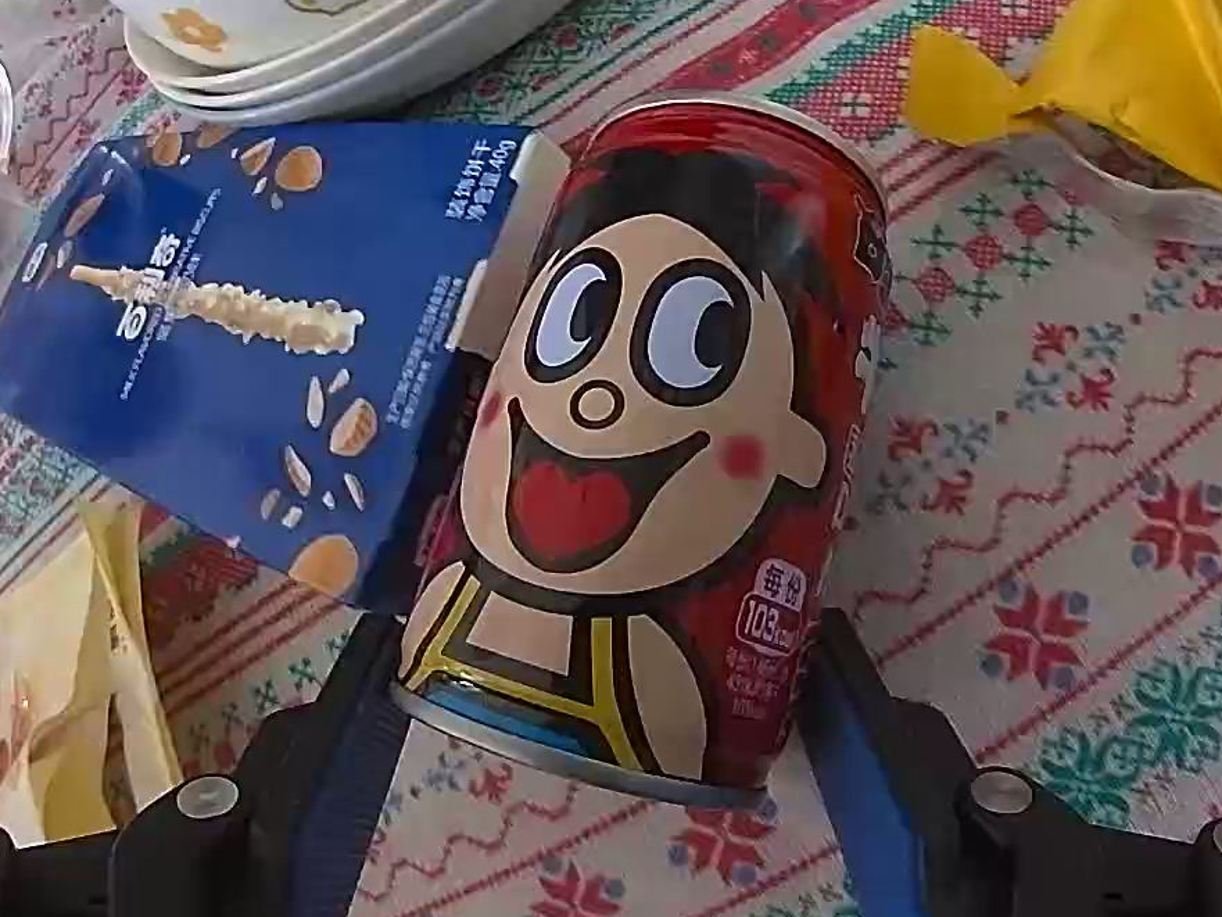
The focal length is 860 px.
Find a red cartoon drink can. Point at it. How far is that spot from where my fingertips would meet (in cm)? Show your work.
Where the fingertips would meet: pixel (612, 648), depth ≈ 12.9 cm
Red cartoon drink can: pixel (617, 598), depth ≈ 9.0 cm
Forward = object depth - fingertip depth = 9.0 - 12.9 = -3.9 cm
Right of the fingertips ≈ 0.0 cm
Down from the fingertips ≈ -1.7 cm
Straight-line distance = √(forward² + right² + down²) = √((-3.9)² + 0.0² + (-1.7)²) = 4.3 cm
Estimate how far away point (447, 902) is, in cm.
13.1
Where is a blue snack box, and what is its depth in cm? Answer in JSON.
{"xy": [255, 322], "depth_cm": 16.0}
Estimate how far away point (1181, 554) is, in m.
0.107
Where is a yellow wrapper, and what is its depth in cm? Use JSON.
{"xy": [1135, 60], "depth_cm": 10.2}
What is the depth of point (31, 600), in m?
0.185
